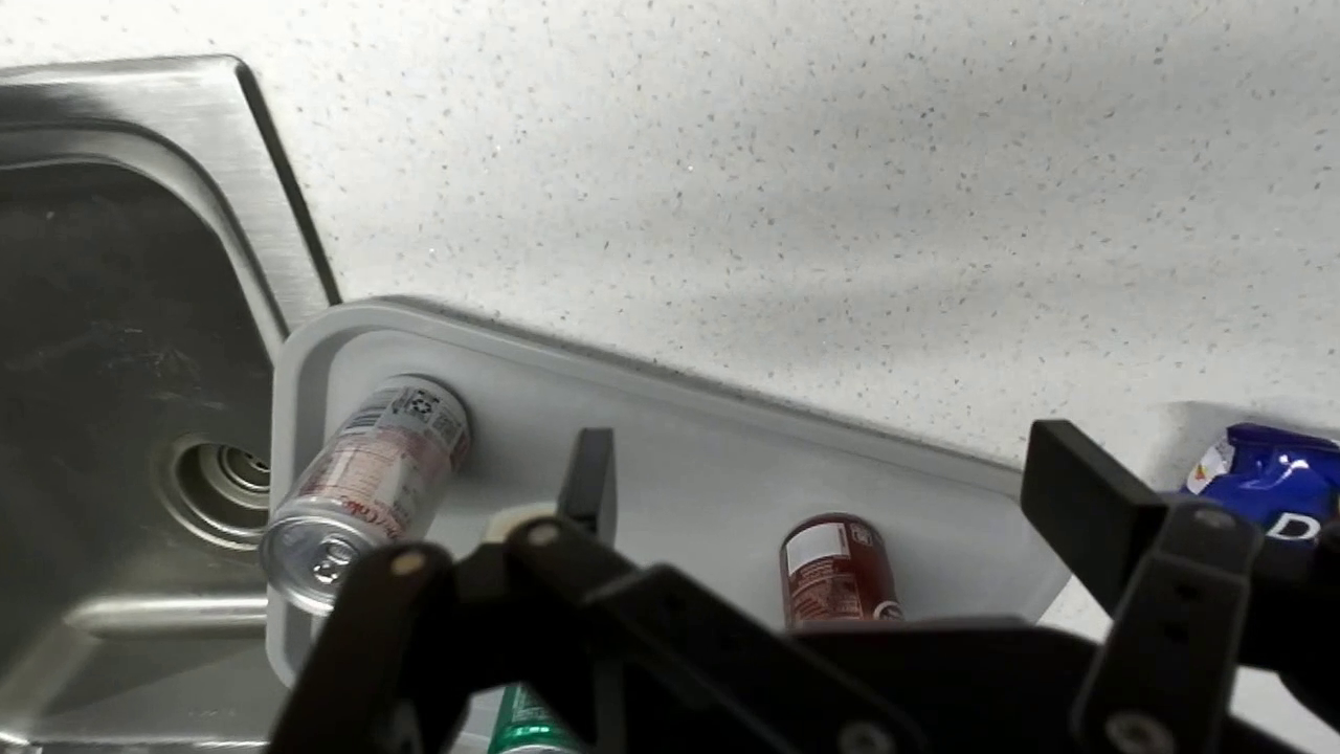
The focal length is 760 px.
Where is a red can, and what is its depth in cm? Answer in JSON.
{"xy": [834, 571], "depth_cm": 36.9}
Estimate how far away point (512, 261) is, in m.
0.35
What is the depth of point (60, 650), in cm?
62.4
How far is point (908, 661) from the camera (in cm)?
8.8
